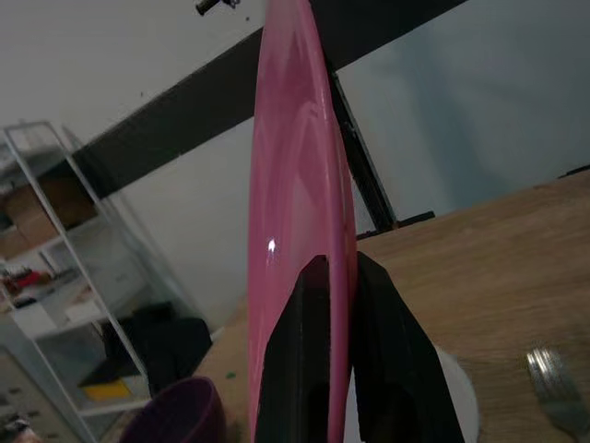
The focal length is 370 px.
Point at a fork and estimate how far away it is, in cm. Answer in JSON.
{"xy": [553, 374], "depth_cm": 24.9}
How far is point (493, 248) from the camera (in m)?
0.41
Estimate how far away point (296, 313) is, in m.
0.07
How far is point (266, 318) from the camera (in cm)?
19.9
